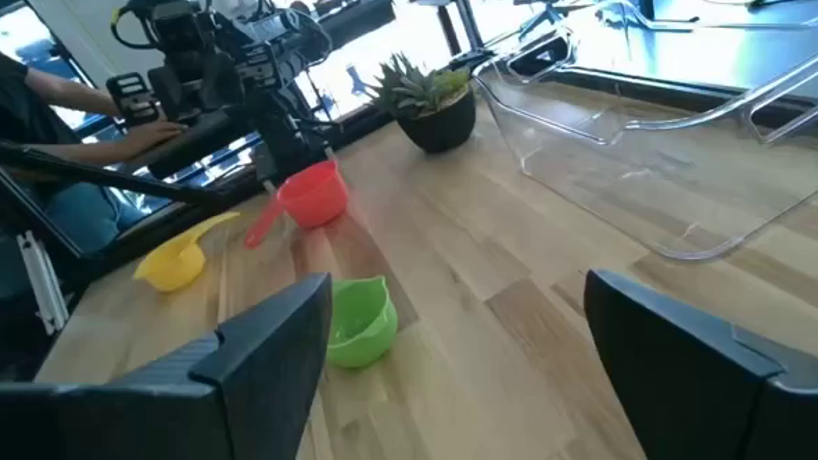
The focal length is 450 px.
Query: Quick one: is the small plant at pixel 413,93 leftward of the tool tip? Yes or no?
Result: Yes.
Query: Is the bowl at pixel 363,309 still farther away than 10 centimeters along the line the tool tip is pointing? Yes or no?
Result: Yes.
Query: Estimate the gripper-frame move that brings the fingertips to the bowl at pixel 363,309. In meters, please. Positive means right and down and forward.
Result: -0.054, 0.140, 0.208
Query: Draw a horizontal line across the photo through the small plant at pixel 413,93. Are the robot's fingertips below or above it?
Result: Below.
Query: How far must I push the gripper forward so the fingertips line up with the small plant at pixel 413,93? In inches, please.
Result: 17.5
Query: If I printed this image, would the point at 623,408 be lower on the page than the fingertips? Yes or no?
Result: Yes.
